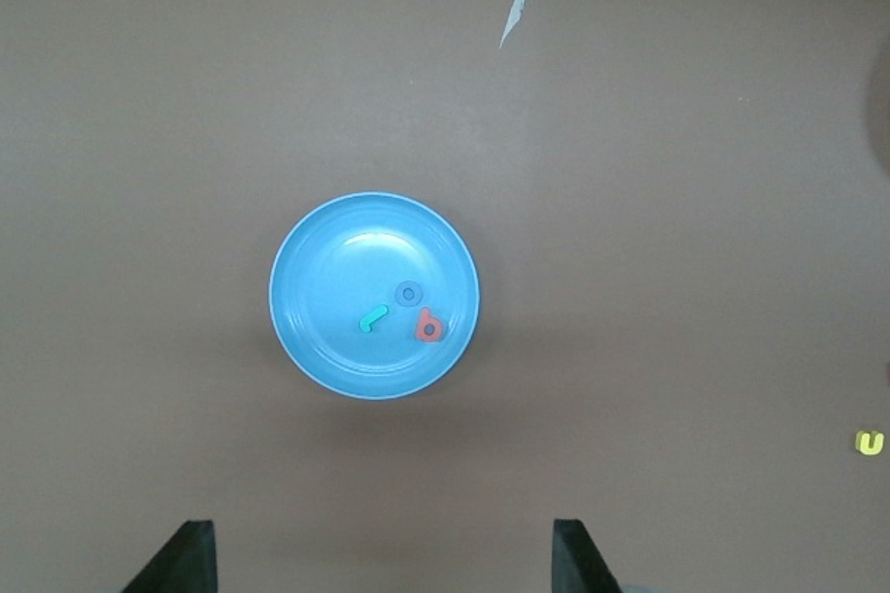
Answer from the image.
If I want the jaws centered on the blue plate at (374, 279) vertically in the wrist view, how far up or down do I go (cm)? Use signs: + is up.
6.3
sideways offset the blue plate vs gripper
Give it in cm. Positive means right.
-3.7
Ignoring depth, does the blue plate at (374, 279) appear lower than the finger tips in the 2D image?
no
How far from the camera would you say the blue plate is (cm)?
55.5
